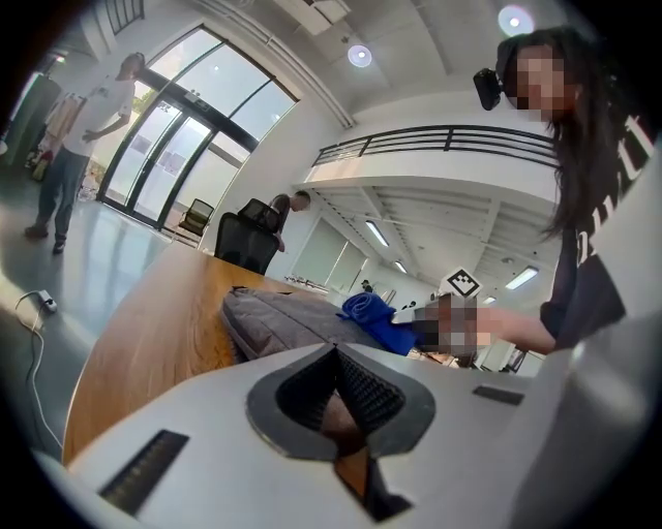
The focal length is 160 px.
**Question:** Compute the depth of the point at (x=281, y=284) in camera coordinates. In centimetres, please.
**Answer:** 93.0

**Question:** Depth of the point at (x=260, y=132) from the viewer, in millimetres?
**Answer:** 2825

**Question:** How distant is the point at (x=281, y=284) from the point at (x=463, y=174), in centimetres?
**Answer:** 205.0

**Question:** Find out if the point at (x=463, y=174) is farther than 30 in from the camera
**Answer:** Yes.

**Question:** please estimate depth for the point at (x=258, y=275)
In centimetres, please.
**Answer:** 83.9

